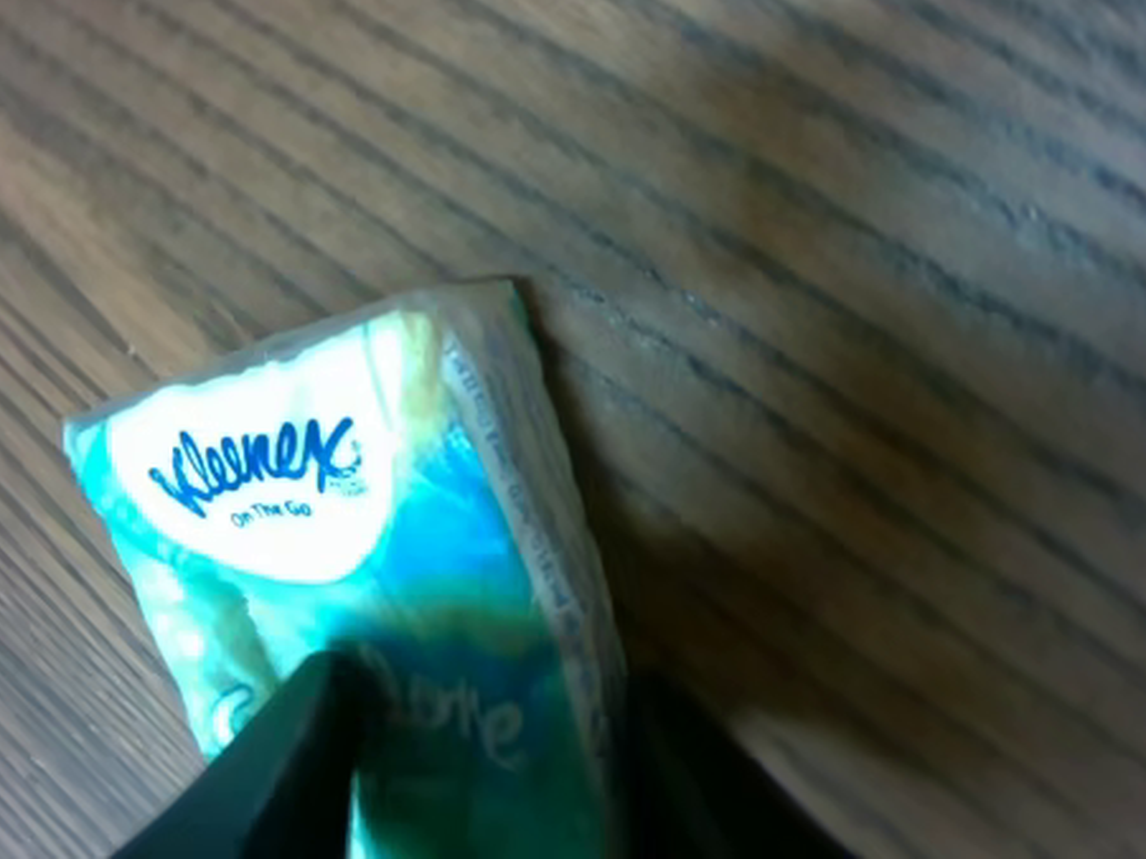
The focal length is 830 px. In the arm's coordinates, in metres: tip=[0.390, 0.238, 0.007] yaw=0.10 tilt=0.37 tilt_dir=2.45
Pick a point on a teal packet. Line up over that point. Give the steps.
Teal packet: at (329, 486)
Going straight down, the gripper lands at: (509, 700)
Gap right in the picture ~ -0.015 m
Gap up in the picture ~ 0.028 m
Picture right, in the arm's axes = (cos(yaw), sin(yaw)) = (cos(0.10), sin(0.10)) = (0.995, 0.100)
Picture up, in the arm's axes = (-sin(yaw), cos(yaw)) = (-0.100, 0.995)
Move = gap right * picture right + gap up * picture up = -0.015 * (0.995, 0.100) + 0.028 * (-0.100, 0.995) = (-0.018, 0.026) m
Target = tip + move = (0.390, 0.238) + (-0.018, 0.026) = (0.372, 0.264) m
Length of the move = sqrt((-0.018)**2 + 0.026**2) = 0.032 m
Lined up before the move (within 0.02 m)? 0.032 >= 0.02, so no
